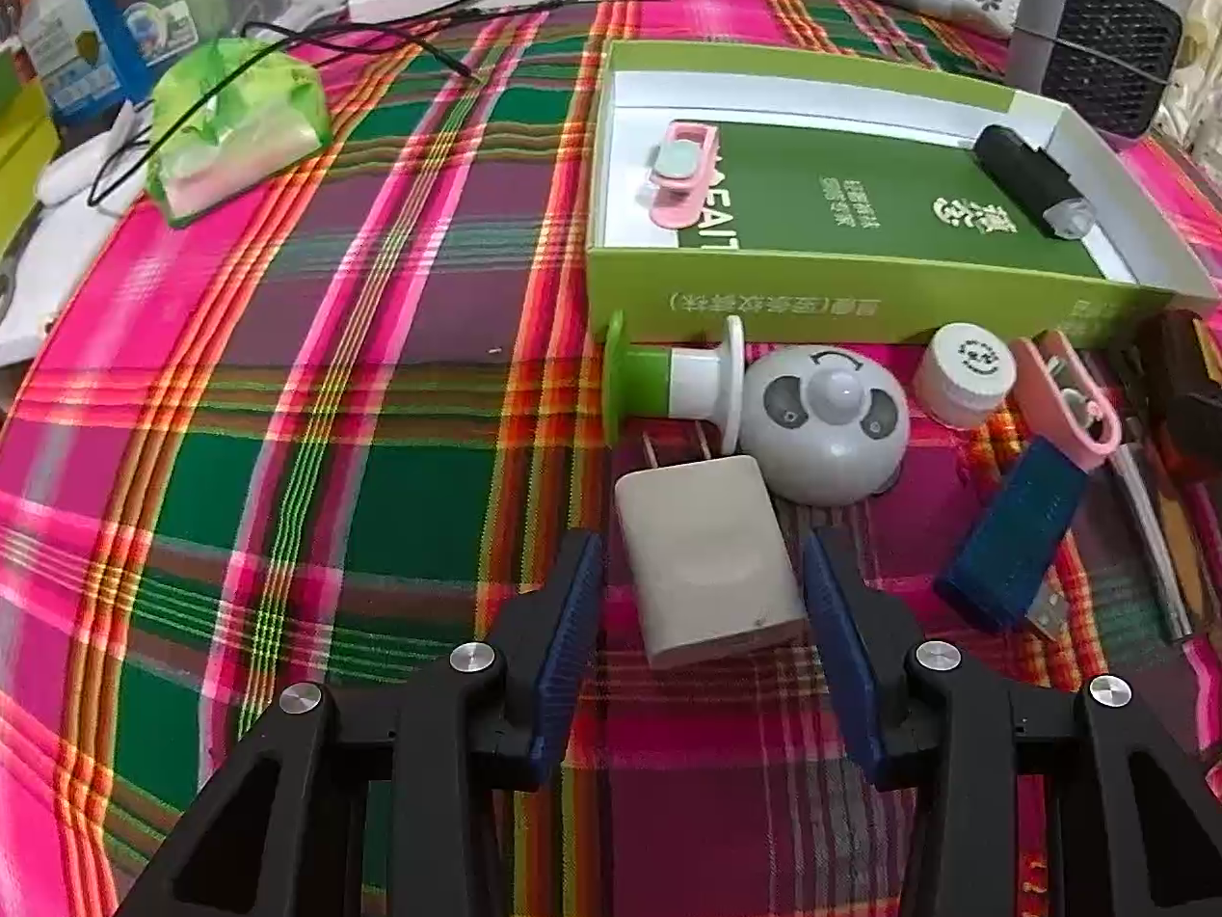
Determine the physical width of the white plastic charger cube. Use inches. Looks like 1.2 inches.
What's the depth to the white plastic charger cube in inches? Depth: 4.5 inches.
From where this photo was taken, how far away is the green box at (x=879, y=127) in inches? About 10.1 inches.
